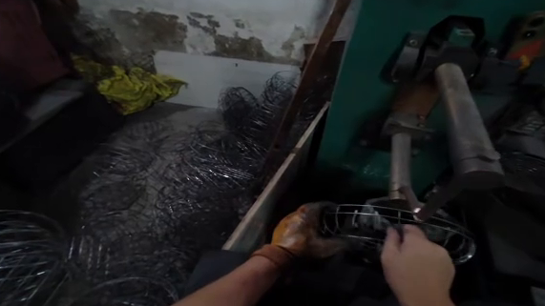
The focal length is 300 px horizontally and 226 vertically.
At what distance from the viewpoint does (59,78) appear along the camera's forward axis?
127.3 centimetres

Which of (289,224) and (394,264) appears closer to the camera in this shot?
(394,264)

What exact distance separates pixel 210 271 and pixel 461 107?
1.806ft

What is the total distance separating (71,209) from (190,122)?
722 millimetres

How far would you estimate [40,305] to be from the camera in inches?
24.93

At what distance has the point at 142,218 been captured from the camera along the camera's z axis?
110.1 centimetres

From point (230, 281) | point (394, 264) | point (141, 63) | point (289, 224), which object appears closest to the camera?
point (394, 264)

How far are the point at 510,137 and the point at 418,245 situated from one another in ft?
1.135

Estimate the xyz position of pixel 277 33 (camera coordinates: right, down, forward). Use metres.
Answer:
(0.022, -0.688, 1.247)

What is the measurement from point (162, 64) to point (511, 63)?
1499 millimetres

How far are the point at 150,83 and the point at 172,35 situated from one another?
1.076 ft

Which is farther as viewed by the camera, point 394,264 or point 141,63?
point 141,63

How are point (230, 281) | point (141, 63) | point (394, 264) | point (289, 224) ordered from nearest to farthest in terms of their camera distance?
point (394, 264) → point (230, 281) → point (289, 224) → point (141, 63)

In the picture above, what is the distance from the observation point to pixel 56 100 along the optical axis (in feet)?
3.799

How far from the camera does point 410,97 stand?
2.120 ft

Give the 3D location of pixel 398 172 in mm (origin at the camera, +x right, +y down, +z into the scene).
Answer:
(241, 49, 570)

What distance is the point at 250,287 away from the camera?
385 millimetres

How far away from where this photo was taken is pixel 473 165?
0.290 metres

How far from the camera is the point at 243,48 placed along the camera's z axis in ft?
4.496

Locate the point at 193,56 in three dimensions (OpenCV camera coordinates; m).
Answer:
(-0.402, -0.661, 1.491)

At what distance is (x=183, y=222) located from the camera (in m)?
1.001

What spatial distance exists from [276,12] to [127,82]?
0.867 meters

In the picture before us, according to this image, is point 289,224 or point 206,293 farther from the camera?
point 289,224
